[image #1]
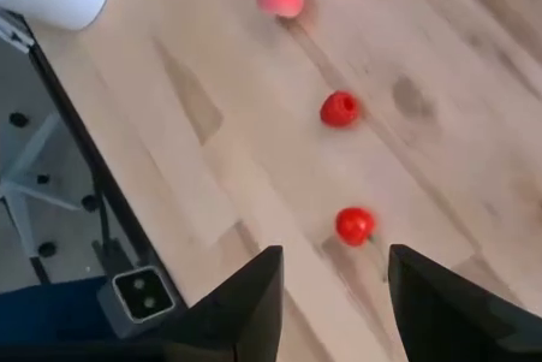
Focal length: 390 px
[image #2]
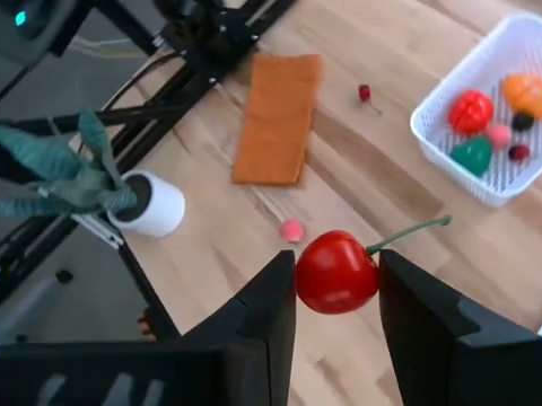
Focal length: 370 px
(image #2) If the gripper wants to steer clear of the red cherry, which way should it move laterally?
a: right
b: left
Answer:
b: left
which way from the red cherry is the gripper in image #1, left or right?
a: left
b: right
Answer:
a: left
